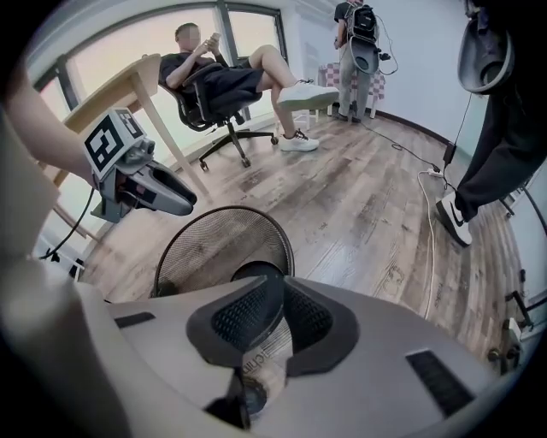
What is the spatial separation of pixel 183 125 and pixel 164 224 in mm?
1210

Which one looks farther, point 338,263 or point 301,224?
point 301,224

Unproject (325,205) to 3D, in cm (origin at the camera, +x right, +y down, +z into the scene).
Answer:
(22.1, -4.4, 55.1)

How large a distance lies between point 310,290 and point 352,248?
428mm

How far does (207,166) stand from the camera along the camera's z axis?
0.935 metres

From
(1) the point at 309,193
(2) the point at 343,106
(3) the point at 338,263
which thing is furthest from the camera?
(2) the point at 343,106

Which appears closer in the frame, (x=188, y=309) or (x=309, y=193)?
(x=188, y=309)

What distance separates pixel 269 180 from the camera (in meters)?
0.722

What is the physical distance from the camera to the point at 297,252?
0.441m

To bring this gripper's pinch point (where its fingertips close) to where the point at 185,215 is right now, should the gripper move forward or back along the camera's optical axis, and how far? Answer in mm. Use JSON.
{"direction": "forward", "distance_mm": 78}

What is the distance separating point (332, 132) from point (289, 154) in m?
0.652

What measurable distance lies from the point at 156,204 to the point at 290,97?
2.148ft

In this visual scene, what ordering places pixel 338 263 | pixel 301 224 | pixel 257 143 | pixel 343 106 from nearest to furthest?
1. pixel 338 263
2. pixel 301 224
3. pixel 257 143
4. pixel 343 106

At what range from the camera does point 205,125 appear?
817 millimetres

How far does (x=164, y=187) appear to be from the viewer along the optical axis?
0.512 feet

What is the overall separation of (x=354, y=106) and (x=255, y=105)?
1.307m

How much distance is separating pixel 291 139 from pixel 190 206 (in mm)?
881

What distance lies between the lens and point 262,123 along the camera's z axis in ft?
4.659

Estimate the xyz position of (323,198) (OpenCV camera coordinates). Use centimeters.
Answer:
(22.5, -8.3, 58.1)

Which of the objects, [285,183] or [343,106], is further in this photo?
[343,106]

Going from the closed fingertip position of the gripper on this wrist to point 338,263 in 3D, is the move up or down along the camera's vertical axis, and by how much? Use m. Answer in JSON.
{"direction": "down", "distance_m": 0.106}

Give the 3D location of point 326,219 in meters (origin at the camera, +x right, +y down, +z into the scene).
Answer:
(0.208, 0.015, 0.509)

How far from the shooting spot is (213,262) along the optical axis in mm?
461

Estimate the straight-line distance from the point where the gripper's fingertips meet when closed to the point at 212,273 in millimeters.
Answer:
432

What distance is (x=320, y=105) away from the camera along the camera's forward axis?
480 millimetres

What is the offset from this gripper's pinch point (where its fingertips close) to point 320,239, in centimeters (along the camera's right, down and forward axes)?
(17.5, 3.3, 35.2)

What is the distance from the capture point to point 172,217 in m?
0.664
